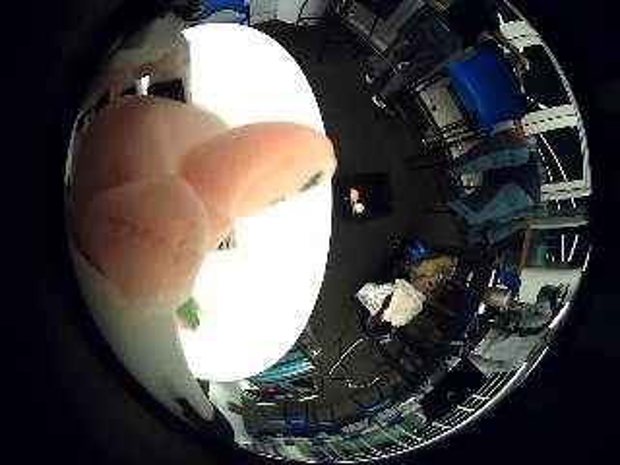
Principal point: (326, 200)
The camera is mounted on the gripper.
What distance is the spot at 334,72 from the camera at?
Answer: Roughly 1.134 metres.
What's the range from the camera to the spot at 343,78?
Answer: Somewhere near 1.161 metres.
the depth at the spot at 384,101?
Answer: Roughly 1.214 metres from the viewpoint.
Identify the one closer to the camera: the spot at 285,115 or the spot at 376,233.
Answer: the spot at 285,115
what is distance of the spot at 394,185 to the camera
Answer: I'd estimate 1.224 metres.
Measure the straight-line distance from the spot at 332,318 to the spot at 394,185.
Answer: The distance is about 1.247 metres.
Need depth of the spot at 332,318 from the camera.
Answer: Roughly 0.953 metres from the viewpoint.
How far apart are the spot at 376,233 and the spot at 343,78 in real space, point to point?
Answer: It's about 1.460 metres.
